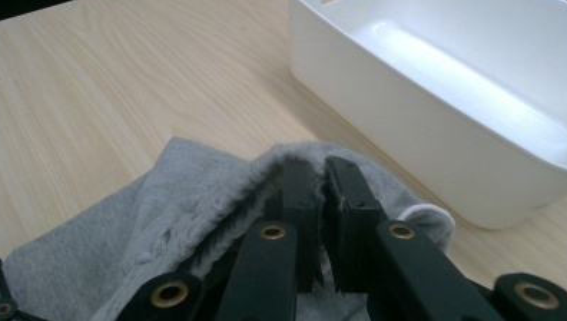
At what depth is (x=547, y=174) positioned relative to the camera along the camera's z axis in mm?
172

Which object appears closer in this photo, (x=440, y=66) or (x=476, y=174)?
(x=476, y=174)

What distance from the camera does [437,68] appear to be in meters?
0.361

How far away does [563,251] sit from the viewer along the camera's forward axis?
0.237 m

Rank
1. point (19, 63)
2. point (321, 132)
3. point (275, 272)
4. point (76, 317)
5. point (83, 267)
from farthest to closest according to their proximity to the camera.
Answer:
point (19, 63) > point (321, 132) > point (83, 267) > point (76, 317) > point (275, 272)

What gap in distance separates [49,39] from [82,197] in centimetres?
23.4

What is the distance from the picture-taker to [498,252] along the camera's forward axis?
235 mm

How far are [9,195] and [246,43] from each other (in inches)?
10.74

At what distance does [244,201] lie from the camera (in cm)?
14.0

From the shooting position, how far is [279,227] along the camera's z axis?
7.3cm

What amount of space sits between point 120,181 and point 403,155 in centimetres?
23.5

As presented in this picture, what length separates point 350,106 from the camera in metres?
0.277

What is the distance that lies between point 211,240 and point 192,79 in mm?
229

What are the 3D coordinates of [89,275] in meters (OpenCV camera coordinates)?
(-0.105, 0.062, 0.169)

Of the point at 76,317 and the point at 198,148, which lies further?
the point at 198,148

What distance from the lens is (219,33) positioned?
1.261 ft

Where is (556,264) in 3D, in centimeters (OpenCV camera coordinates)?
(20.7, 7.9, 23.1)

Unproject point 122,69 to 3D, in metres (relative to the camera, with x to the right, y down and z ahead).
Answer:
(-0.175, -0.099, 0.339)

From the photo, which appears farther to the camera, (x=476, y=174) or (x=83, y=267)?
(x=476, y=174)

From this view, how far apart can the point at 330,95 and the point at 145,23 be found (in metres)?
0.262

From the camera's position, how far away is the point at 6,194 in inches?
9.81

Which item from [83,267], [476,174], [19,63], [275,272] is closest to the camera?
[275,272]

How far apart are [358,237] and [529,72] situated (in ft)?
1.184
